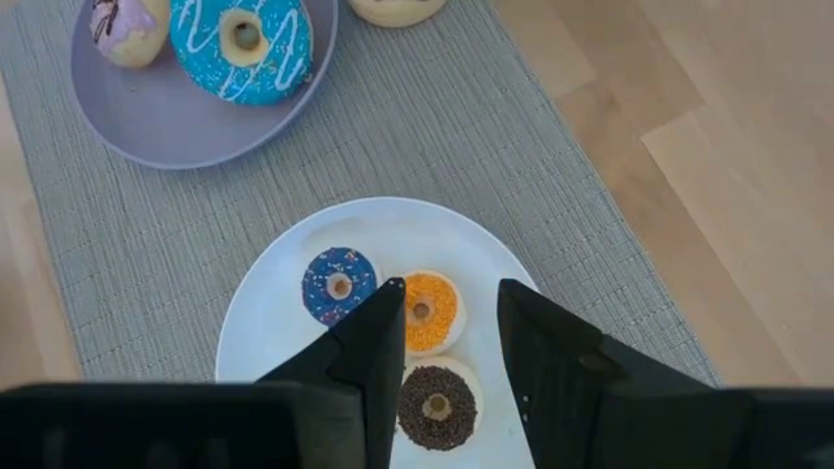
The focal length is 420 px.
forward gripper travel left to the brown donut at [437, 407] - 81 mm
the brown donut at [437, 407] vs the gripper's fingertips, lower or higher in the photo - lower
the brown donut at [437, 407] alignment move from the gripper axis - 1 mm right / 108 mm down
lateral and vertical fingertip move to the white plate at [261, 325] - 107 mm left / 88 mm down
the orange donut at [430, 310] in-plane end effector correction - 3 mm left / 66 mm down
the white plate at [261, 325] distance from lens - 261 mm
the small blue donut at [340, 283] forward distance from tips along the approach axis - 127 mm
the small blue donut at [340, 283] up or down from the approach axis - down
